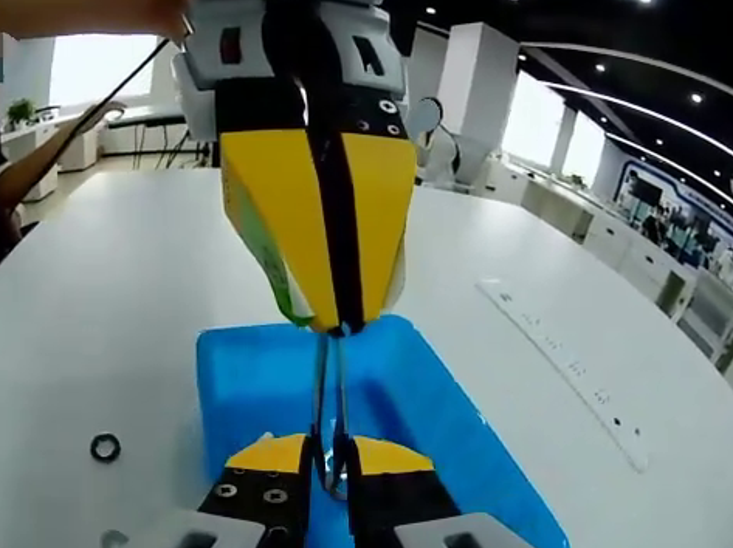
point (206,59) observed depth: 7.3 centimeters
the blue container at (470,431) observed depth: 14.1 centimeters
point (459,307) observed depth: 33.1 centimeters
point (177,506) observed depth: 10.6 centimeters
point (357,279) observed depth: 7.4 centimeters
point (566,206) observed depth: 279.7 centimeters
